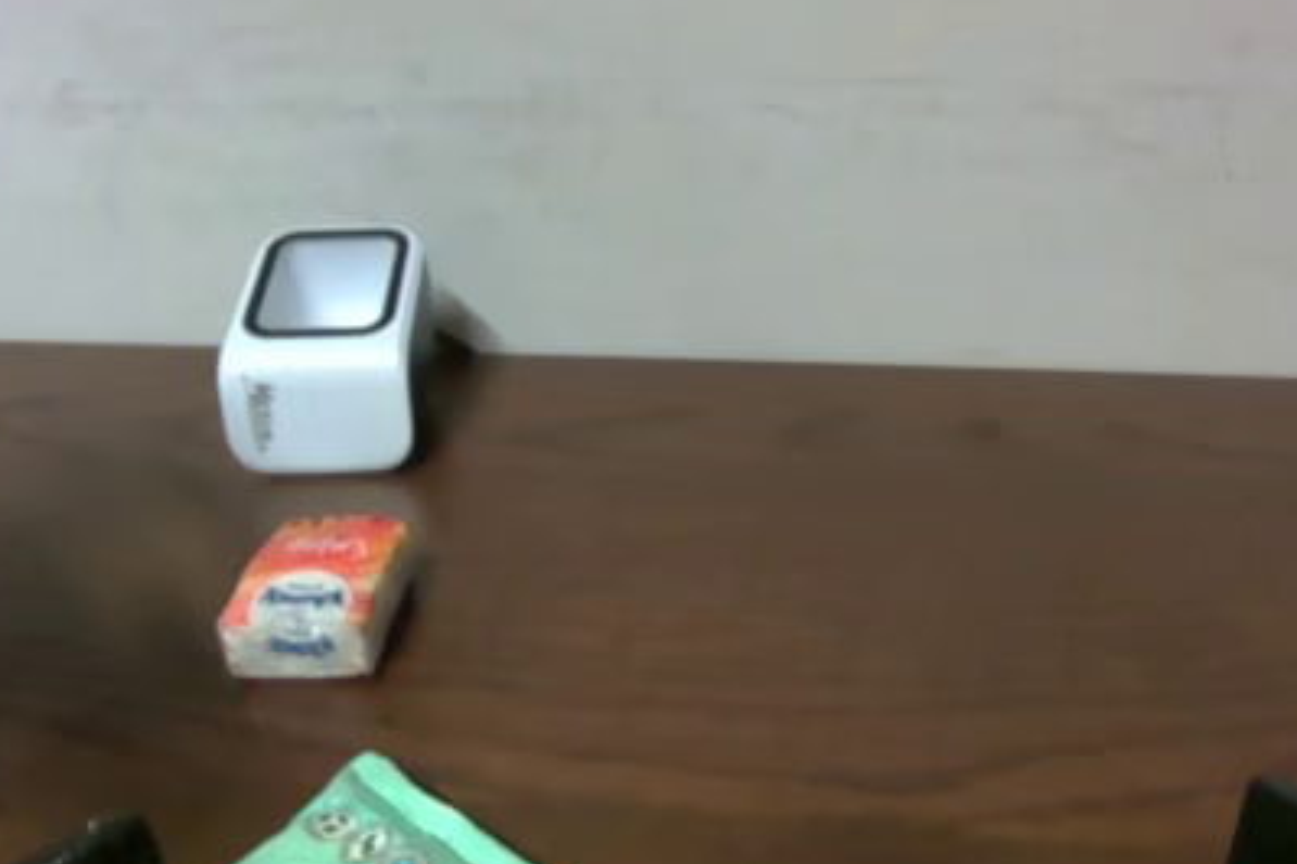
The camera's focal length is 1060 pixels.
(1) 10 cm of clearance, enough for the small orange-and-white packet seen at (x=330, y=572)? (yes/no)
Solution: Yes.
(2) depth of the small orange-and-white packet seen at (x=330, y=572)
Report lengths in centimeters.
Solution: Approx. 37 cm.
